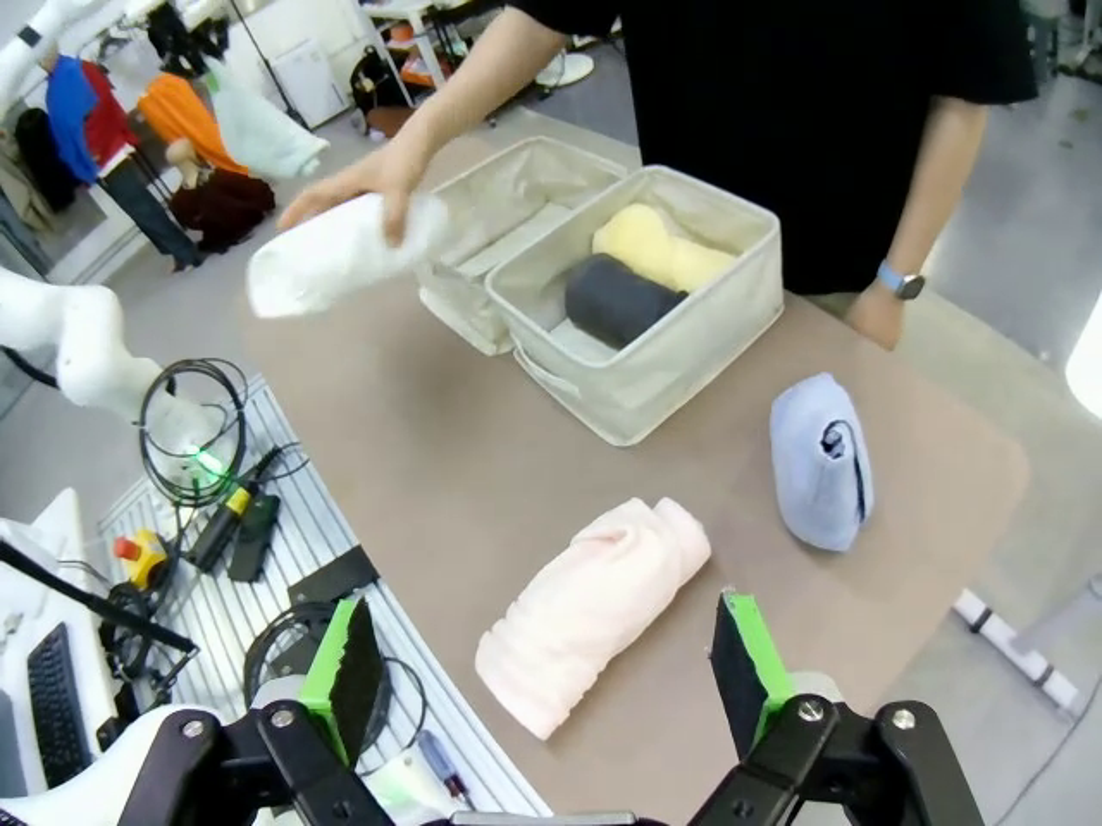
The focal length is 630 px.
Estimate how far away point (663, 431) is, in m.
0.676
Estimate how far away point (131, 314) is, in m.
3.124
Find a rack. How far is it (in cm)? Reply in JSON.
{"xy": [400, 38], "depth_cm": 299.3}
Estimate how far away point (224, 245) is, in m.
3.156
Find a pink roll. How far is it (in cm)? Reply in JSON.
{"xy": [596, 601], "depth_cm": 50.5}
